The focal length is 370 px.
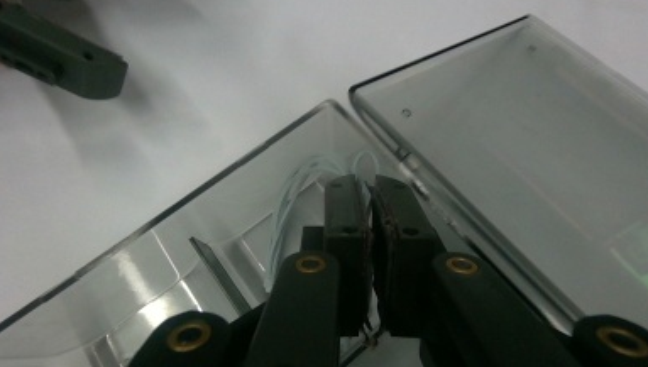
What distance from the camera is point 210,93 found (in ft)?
0.57

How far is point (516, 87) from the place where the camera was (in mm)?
168

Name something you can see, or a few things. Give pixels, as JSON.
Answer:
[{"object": "white cord", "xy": [296, 186]}]

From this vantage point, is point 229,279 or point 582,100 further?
point 582,100

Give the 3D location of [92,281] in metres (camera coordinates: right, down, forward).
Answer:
(-0.064, 0.027, 0.101)

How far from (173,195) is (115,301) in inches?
1.87

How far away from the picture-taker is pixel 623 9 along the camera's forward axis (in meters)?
0.18

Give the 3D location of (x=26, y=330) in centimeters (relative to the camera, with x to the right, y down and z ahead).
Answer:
(-8.0, 4.0, 9.8)

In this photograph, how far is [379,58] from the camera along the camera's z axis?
178mm

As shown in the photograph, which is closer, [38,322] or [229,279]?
[38,322]

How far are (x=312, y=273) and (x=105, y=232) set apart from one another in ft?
0.38

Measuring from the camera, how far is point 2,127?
6.74 inches

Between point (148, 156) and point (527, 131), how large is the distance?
0.543 ft

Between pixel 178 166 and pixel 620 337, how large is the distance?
0.15 meters

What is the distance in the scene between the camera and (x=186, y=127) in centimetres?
16.7

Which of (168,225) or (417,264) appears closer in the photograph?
(417,264)

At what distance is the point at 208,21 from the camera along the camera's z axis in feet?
0.63

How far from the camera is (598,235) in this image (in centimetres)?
13.9
